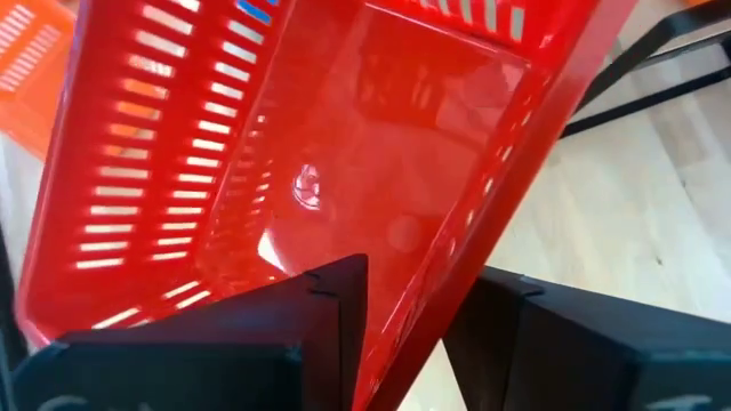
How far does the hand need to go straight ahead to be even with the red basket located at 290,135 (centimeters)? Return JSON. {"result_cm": 11.7}
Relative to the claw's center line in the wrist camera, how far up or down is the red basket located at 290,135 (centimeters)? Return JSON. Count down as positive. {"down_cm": -2.4}
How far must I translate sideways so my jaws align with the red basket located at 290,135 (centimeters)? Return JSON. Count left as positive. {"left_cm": 5.5}
